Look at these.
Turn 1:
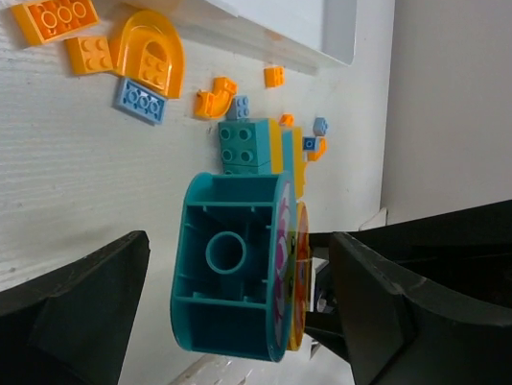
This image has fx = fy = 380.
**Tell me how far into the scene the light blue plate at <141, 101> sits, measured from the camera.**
8.3 inches.

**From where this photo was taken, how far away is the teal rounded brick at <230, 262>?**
5.1 inches.

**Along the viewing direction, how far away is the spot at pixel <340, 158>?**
20.4 inches.

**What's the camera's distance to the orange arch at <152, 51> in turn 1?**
8.3 inches.

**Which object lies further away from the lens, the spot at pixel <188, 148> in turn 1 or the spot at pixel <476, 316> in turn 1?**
The spot at pixel <188, 148> in turn 1.

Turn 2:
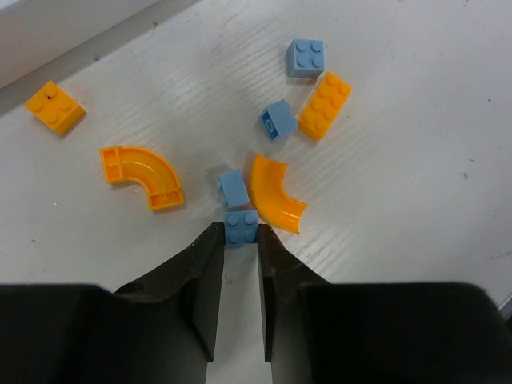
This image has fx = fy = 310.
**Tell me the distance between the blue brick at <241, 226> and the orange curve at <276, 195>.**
0.9 inches.

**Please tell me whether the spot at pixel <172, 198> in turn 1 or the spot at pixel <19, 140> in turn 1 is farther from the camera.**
The spot at pixel <172, 198> in turn 1.

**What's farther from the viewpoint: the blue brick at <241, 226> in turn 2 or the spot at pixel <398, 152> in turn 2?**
The spot at pixel <398, 152> in turn 2.

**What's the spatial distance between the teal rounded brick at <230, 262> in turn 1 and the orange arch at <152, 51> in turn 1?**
5.5 inches.

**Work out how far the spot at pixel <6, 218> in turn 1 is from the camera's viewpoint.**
6.2 inches.

